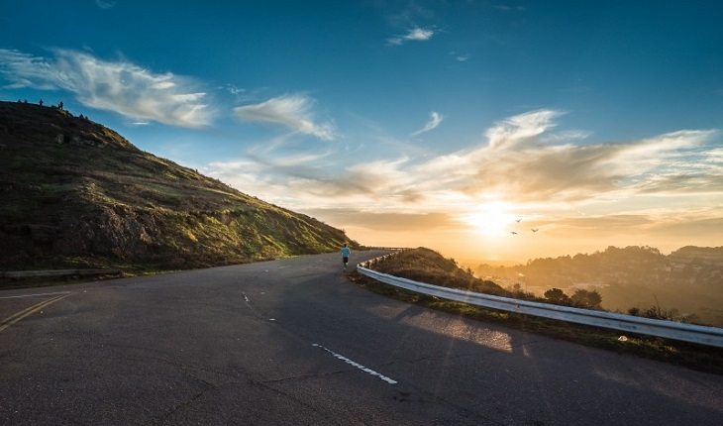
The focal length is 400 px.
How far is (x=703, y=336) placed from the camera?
27.0ft

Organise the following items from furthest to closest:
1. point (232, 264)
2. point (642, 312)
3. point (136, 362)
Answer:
1. point (232, 264)
2. point (642, 312)
3. point (136, 362)

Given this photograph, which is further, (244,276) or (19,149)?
(19,149)

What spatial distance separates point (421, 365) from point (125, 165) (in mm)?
65313

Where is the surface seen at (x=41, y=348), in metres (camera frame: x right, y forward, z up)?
(-6.69, 8.29, -2.82)

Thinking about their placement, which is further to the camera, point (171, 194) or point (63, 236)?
point (171, 194)

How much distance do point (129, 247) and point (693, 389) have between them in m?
32.6

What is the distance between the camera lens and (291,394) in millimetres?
5906

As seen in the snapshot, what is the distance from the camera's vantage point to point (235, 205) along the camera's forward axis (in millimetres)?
53594

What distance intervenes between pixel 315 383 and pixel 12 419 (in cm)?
394

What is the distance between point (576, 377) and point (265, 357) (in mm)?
5704

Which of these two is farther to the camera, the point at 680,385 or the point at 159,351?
the point at 159,351

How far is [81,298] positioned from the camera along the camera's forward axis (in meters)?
15.4

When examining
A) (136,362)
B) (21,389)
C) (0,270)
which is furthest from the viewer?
(0,270)

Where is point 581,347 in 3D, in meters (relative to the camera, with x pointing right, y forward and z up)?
(5.01, 9.03, -3.05)

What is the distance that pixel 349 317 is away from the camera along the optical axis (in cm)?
1195

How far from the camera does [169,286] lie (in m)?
18.9

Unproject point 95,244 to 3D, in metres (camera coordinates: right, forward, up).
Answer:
(-18.77, 28.03, -2.20)

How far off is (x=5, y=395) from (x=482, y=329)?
9.92m

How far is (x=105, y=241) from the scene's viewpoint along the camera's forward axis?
93.9ft

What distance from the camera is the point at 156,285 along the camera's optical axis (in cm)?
1945

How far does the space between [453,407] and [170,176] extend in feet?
222

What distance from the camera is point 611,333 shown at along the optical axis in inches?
394
